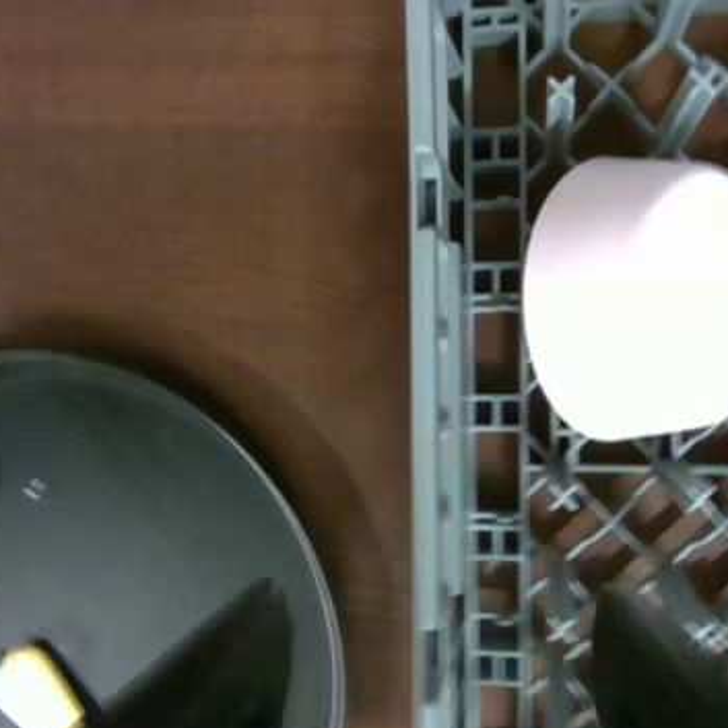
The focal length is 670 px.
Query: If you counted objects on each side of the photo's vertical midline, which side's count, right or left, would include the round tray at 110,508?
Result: left
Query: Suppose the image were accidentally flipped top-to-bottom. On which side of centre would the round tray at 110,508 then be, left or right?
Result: left
